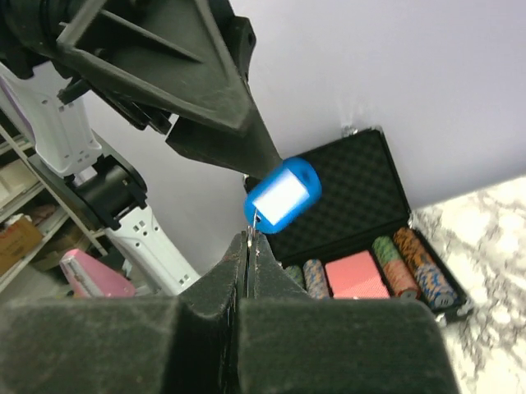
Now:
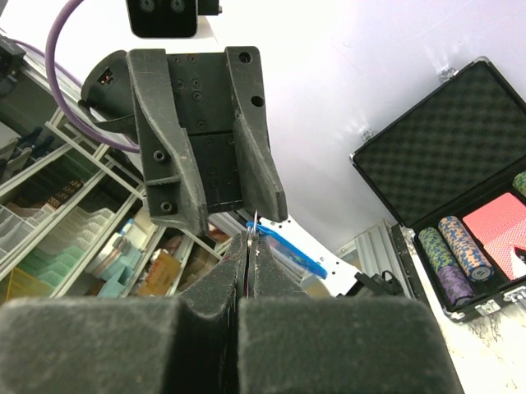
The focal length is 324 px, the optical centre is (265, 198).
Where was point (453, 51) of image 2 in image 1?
[358, 112]
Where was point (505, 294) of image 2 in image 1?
hidden
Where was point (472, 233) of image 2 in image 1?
[329, 281]
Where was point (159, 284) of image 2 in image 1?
[7, 254]
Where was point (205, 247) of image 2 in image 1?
[80, 226]
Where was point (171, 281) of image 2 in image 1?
[23, 253]
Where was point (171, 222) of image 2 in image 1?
moved
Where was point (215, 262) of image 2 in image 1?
[87, 245]
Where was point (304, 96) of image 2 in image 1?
hidden
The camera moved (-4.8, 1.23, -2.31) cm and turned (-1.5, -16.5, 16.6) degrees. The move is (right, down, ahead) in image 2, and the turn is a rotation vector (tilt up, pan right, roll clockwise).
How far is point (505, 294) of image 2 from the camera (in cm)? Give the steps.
Match in image 1: hidden, so can't triangulate
Depth by eye ≈ 46.3 cm
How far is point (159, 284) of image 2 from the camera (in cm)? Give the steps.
Match in image 1: (7, 254)
Lens distortion: small
Without the rotation = (7, 254) rotated by (1.5, 16.5, -16.6) degrees = (154, 286)
Shift in x = 154 − 159 = -5 px, too small to triangulate
Depth by eye ≈ 228.4 cm
